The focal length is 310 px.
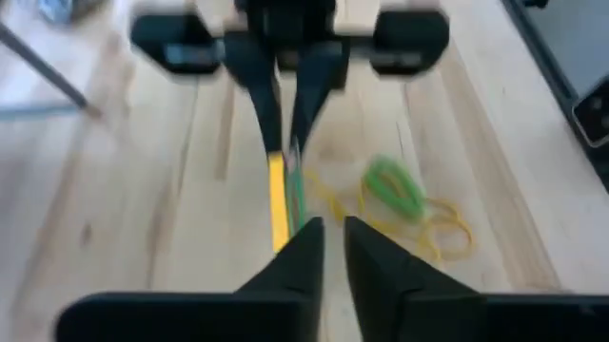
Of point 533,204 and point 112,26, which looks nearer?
point 533,204

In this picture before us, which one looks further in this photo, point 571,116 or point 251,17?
point 571,116

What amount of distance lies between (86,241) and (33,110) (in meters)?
0.21

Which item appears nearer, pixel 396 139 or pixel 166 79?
pixel 396 139

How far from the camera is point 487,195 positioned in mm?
244

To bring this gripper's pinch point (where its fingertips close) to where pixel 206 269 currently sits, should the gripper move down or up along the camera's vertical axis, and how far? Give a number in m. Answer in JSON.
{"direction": "down", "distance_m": 0.057}

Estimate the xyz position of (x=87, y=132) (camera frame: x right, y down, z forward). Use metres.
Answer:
(-0.242, -0.046, 0.336)

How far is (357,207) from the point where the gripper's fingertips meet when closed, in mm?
148

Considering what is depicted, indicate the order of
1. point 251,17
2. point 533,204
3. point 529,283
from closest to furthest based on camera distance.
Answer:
point 251,17 < point 529,283 < point 533,204

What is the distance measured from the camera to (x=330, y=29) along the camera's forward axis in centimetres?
18.2

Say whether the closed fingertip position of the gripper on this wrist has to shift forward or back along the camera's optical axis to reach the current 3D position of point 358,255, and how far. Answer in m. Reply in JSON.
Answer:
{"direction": "back", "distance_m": 0.024}

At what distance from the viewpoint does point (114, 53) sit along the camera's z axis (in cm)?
39.5

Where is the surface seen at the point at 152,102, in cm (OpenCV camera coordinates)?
(-17.4, -8.1, 34.5)

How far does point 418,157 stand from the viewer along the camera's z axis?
0.27 m

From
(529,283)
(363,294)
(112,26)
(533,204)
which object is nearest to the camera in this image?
(363,294)

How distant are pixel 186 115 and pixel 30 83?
236 millimetres

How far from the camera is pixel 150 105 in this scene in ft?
1.12

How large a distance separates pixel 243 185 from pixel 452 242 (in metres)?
0.18

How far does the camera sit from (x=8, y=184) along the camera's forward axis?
0.32 meters

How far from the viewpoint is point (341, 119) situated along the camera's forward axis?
0.30 m

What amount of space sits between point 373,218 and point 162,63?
0.19 m

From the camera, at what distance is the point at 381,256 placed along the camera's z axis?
0.07 m

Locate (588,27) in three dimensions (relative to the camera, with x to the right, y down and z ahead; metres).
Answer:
(0.282, -0.148, 0.306)

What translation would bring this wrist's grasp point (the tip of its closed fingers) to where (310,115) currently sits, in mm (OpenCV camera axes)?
(-8, -52, 62)

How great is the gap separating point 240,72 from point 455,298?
160 mm

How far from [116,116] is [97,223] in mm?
128

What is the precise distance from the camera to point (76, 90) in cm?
33.9
